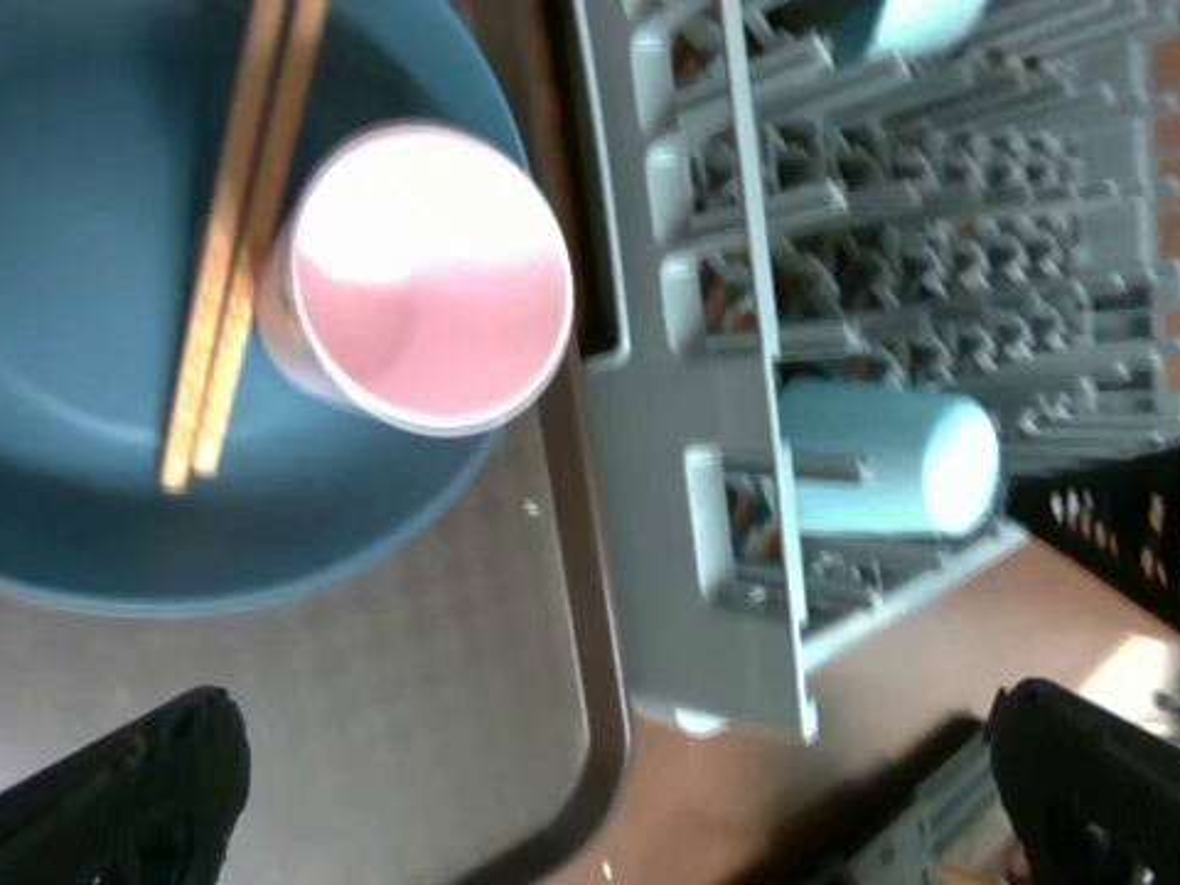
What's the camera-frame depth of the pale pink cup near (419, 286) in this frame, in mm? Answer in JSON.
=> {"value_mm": 249}
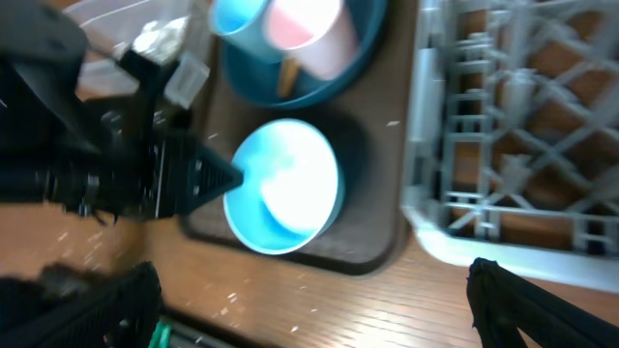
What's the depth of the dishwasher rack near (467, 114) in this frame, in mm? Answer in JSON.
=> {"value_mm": 270}
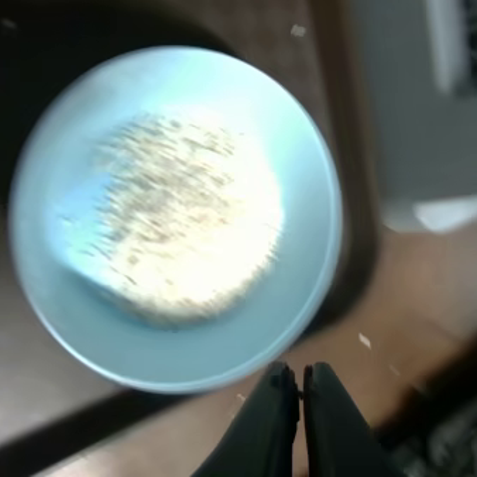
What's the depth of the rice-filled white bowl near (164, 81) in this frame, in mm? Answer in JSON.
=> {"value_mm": 165}
